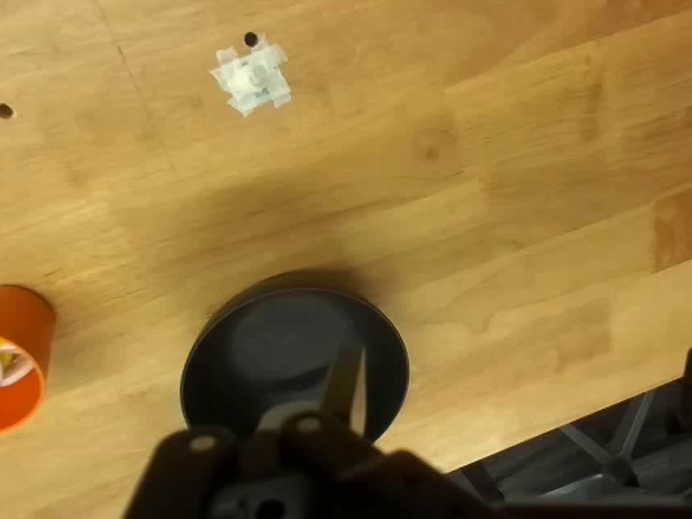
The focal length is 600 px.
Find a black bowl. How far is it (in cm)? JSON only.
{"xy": [271, 338], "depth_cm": 49.3}
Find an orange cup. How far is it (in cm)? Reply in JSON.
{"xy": [6, 314], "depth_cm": 38.2}
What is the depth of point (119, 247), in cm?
43.0
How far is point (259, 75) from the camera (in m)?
0.40
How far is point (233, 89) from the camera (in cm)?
40.2
